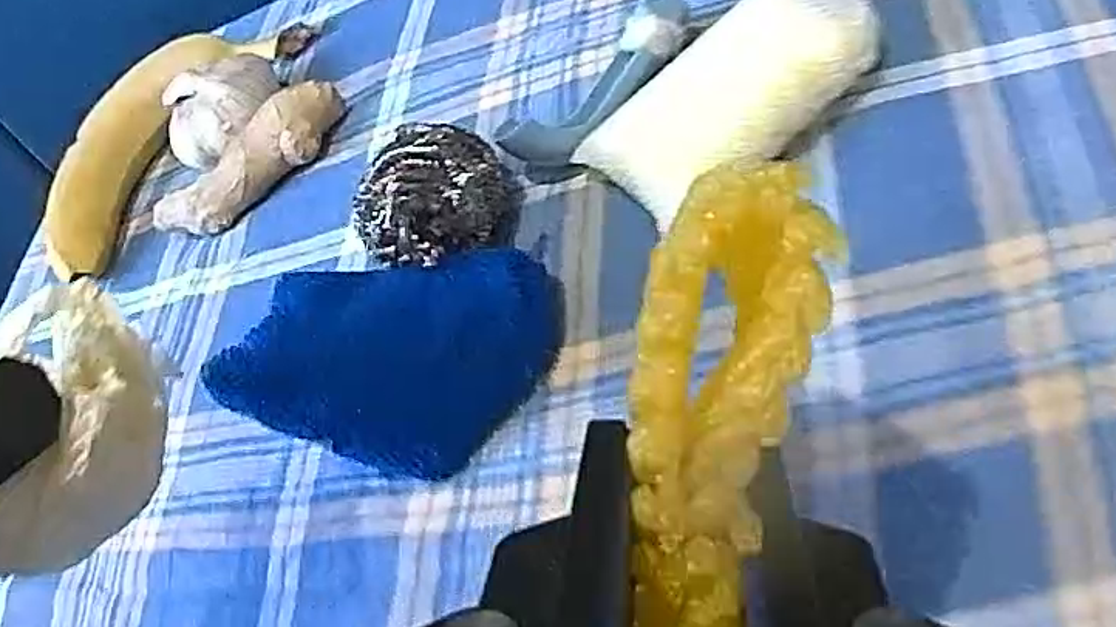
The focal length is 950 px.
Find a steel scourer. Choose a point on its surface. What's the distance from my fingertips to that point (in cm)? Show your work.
Where the fingertips would meet: pixel (690, 469), depth ~ 12.9 cm
Steel scourer: pixel (435, 192), depth ~ 25.0 cm
Ahead = object depth - fingertip depth = 25.0 - 12.9 = 12.1 cm
Right of the fingertips ~ -6.8 cm
Down from the fingertips ~ -4.1 cm
Straight-line distance = sqrt(ahead**2 + right**2 + down**2) = sqrt(12.1**2 + (-6.8)**2 + (-4.1)**2) = 14.5 cm
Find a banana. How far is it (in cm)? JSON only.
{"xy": [118, 161], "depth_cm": 38.5}
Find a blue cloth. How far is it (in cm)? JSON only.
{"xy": [396, 362], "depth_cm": 22.1}
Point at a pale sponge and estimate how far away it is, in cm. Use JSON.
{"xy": [744, 91], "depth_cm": 25.1}
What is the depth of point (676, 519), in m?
0.099
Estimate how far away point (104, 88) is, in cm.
55.0
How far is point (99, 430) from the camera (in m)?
0.154
